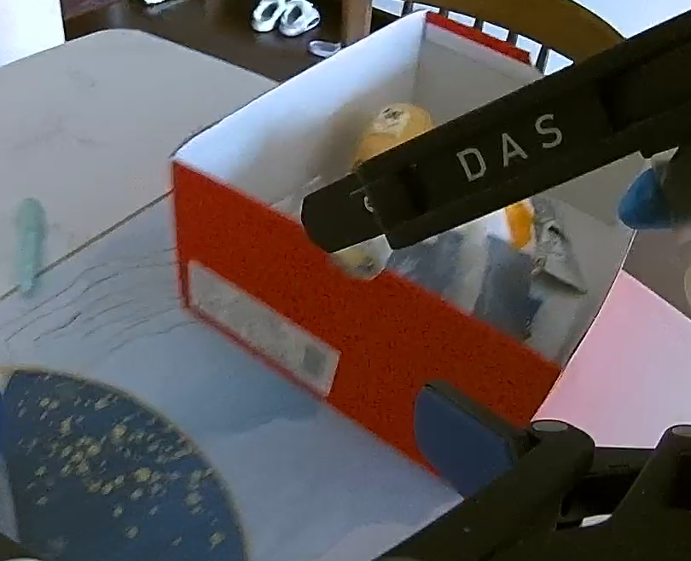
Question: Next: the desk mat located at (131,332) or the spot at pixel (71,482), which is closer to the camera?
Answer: The spot at pixel (71,482).

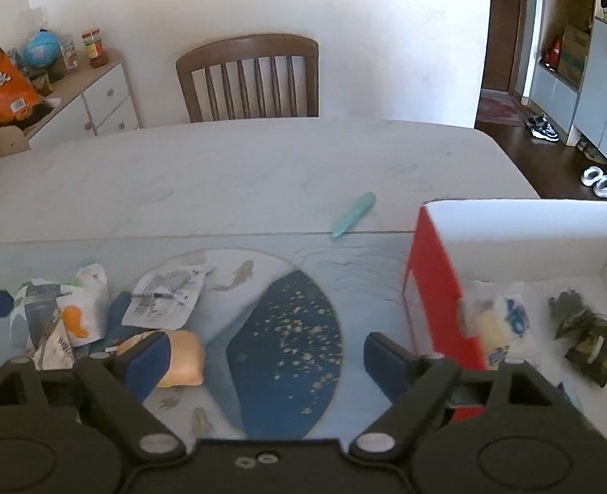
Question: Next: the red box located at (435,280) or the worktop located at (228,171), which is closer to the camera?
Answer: The red box.

